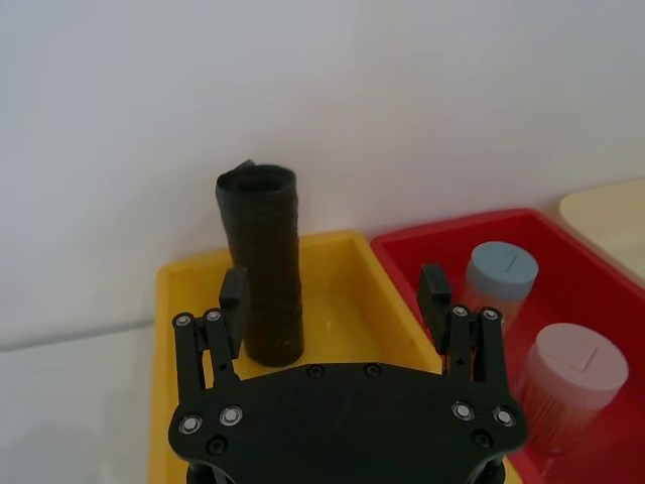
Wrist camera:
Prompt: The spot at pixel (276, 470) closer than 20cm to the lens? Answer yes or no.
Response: Yes.

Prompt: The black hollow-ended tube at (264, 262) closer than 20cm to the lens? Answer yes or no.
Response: No.

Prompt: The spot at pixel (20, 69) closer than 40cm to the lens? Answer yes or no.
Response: Yes.

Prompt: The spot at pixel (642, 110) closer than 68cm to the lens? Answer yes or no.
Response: Yes.

